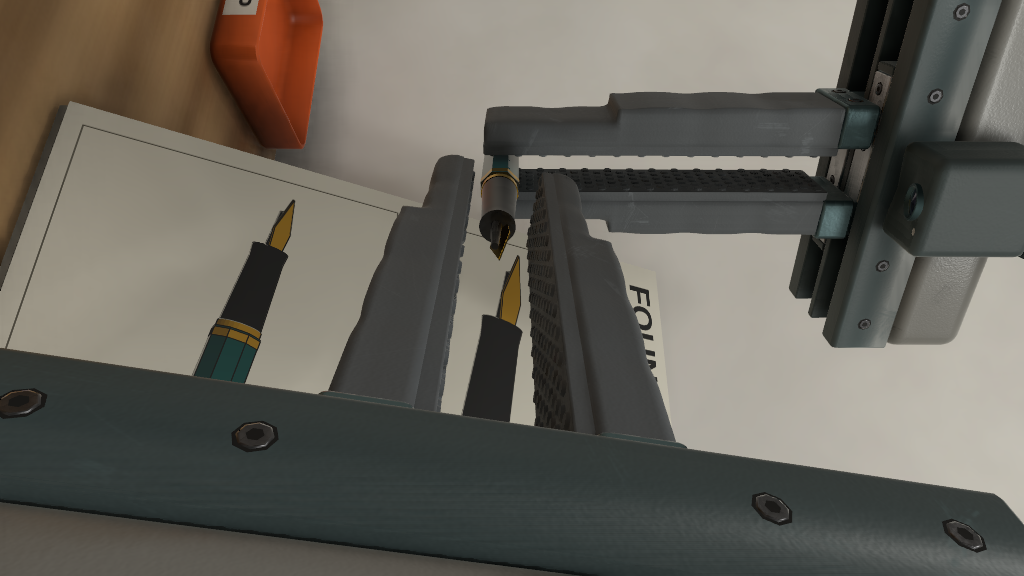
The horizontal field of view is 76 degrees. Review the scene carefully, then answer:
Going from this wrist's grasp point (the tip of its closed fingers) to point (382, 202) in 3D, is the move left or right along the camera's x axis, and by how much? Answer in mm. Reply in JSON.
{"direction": "left", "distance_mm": 59}

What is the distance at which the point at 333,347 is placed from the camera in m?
0.28

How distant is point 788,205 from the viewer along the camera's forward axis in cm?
23.1

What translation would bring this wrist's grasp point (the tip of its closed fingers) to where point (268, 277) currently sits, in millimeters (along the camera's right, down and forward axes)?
(-98, 23, 67)

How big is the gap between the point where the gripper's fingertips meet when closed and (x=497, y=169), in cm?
1.2

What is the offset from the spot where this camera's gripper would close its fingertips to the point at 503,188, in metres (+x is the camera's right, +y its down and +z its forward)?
(0.001, -0.003, -0.006)

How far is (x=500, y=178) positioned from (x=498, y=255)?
0.04m

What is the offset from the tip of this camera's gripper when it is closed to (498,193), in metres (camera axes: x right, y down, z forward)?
(-0.001, -0.001, -0.010)

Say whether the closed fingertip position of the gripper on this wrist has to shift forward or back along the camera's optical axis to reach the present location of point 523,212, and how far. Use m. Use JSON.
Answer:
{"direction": "forward", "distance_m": 0.027}

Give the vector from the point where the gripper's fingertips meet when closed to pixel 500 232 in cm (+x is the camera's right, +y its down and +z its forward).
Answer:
(0.0, 1.2, -2.4)

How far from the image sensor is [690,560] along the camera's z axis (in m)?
0.07

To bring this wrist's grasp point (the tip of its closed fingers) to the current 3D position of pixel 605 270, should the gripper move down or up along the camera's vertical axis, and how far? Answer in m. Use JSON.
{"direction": "down", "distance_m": 0.023}

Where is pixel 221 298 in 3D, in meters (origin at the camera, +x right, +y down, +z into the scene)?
(-0.115, 0.004, 0.261)

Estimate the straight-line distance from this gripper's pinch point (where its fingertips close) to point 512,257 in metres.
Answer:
0.14

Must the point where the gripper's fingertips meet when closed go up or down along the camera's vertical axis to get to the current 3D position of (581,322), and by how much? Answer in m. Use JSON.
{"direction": "down", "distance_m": 0.034}

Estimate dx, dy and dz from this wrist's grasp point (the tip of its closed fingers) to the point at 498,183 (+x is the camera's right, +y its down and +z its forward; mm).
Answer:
(-1, -5, -3)

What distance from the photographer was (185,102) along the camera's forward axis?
0.36 meters

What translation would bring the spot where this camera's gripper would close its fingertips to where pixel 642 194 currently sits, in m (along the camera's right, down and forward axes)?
(0.049, -0.005, 0.024)
